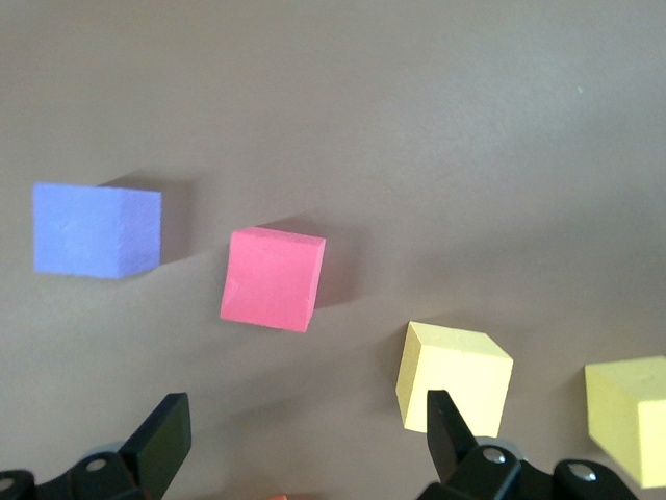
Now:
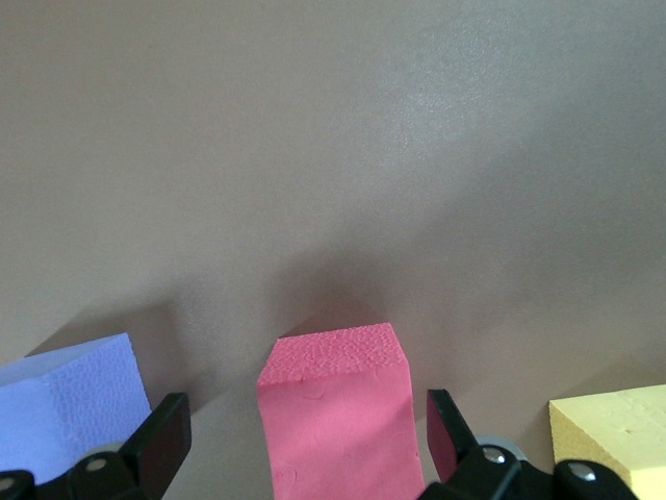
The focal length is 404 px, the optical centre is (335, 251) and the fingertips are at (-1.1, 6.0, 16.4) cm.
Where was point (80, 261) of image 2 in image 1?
[146, 137]
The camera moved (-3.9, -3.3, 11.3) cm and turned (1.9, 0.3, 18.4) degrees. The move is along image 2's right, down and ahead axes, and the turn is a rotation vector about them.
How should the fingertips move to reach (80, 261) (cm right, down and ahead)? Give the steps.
In image 1: (146, 137)
Lens distortion: small
With the camera's turn undone = (146, 137) rotated by (-1.9, -0.3, -18.4) degrees = (120, 216)
Shift in y = 216 - 261 = -45 px
Pixels from centre = 216 - 251 = -35 px
Depth = (focal length * move down - pixels from centre * move ahead) / shift = (404 * (-3.3) - (-35) * 11.3) / (-45) = (-1333.2 - (-395.5)) / (-45) = -937.7 / (-45) = 20.8 cm
Right of the camera: about -13.3 cm
Down from the camera: about 0.5 cm
From the fingertips = (right, down, depth) - fingertips = (-13.3, 0.5, 20.8) - (-1.1, 6.0, 16.4) = (-12.2, -5.5, 4.4) cm
Would closing now pinch that exact spot? no
